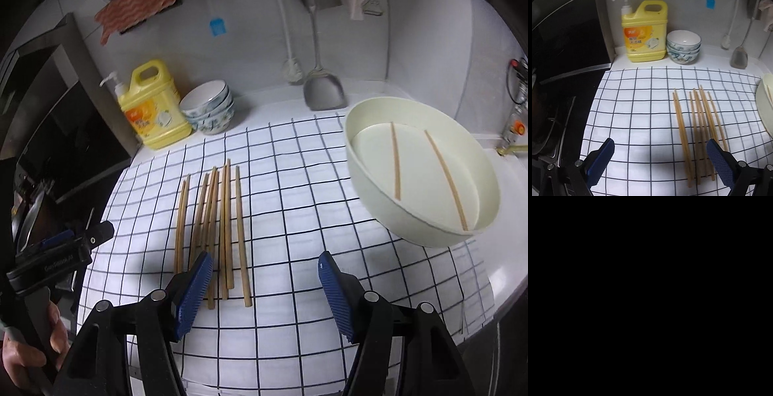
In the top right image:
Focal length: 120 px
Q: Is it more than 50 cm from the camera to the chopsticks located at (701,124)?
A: no
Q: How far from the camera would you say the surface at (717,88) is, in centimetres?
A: 32.0 cm
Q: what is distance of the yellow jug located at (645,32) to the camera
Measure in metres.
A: 0.311 m
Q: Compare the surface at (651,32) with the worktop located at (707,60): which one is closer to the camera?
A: the surface at (651,32)
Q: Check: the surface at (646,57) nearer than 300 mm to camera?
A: no
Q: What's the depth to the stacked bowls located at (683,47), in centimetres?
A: 31.6 cm
